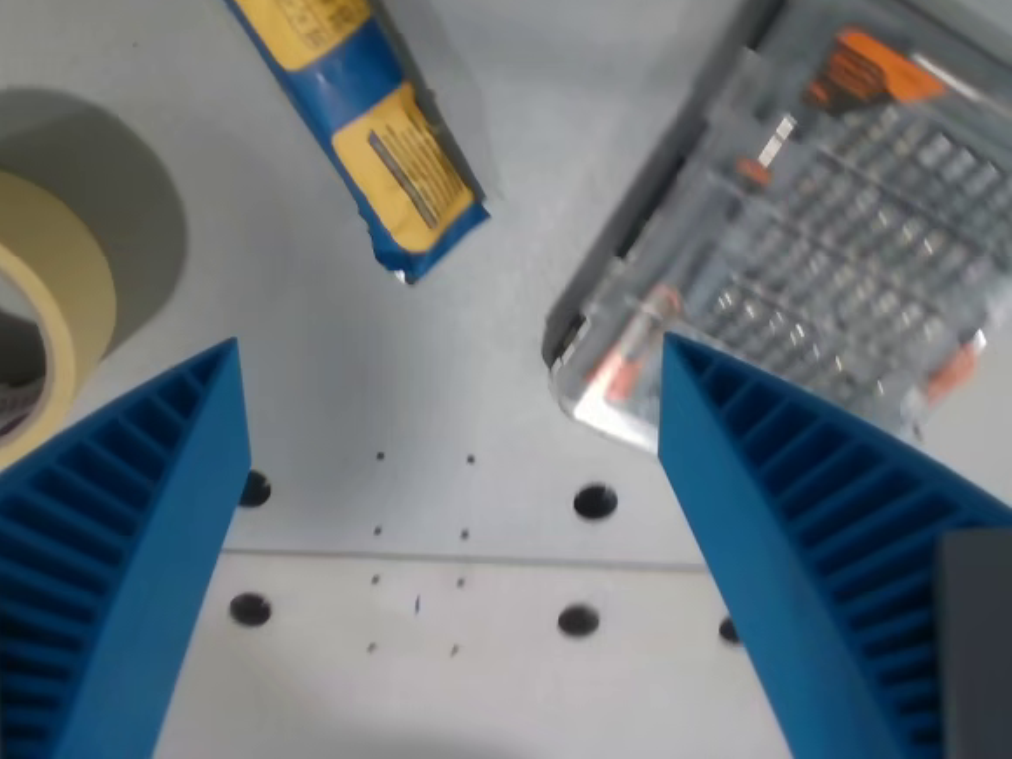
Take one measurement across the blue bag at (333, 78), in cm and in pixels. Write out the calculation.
Real size ≈ 3.6 cm
Endpoints: (293, 103), (392, 43)
Size in pixels = sqrt((392 - 293)^2 + (103 - 43)^2) = 116 px
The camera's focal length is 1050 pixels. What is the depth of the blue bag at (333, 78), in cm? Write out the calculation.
Depth = focal length * real size / size in pixels = 1050 * 3.6 / 116 = 32.6 cm
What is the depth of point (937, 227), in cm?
36.2
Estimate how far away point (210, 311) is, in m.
0.391
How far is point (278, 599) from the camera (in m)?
0.449
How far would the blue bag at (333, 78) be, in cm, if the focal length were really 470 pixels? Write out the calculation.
Depth = focal length * real size / size in pixels = 470 * 3.6 / 116 = 14.6 cm
